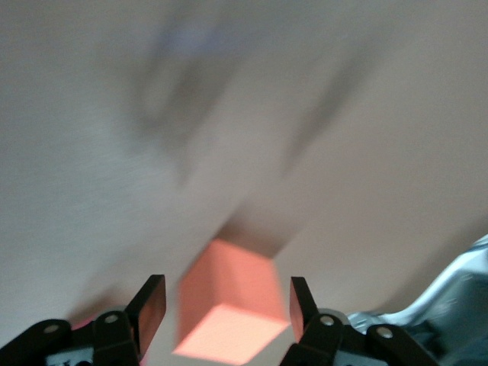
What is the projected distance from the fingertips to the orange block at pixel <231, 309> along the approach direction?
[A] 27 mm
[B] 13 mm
A
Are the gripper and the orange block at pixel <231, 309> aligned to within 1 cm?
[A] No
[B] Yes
A
